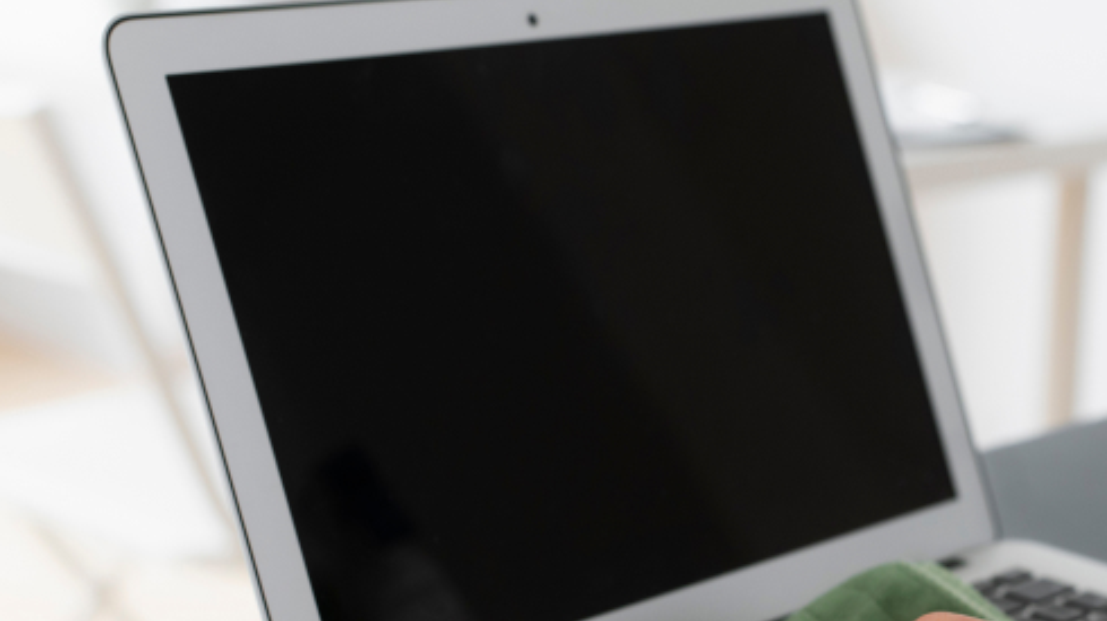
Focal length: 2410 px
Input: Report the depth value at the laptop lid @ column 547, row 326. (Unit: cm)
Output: Depth: 79.5 centimetres.
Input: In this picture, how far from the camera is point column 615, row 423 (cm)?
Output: 80.8 centimetres or so.
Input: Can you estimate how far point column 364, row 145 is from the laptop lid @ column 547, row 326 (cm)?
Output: Around 8.4 centimetres, point to point.
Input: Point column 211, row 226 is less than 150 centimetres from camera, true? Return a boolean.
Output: True
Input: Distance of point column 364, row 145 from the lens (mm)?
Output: Estimated at 759 millimetres.
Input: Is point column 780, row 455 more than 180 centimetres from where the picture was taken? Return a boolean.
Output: False
